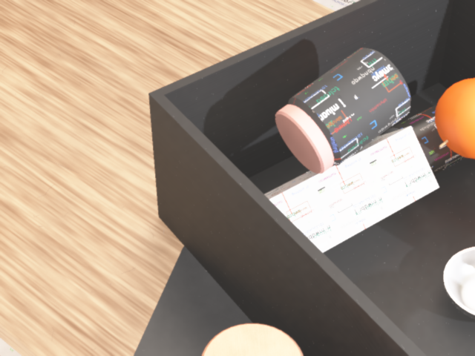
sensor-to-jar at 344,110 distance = 93.4 cm
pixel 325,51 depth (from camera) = 105.4 cm
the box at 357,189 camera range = 98.6 cm
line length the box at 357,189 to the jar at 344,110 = 9.2 cm
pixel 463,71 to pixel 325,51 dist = 20.8 cm
